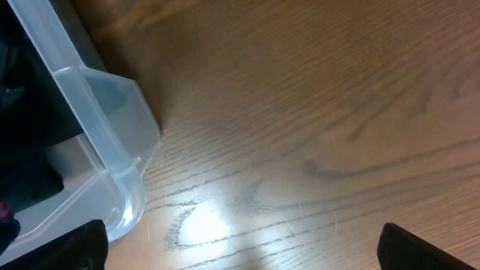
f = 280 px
What's the left-right separation from the fingertips to the container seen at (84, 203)?
From here, 16.5 cm left.

Tell me the along-axis distance from the gripper's tips to the container.
Still 15.9 cm.

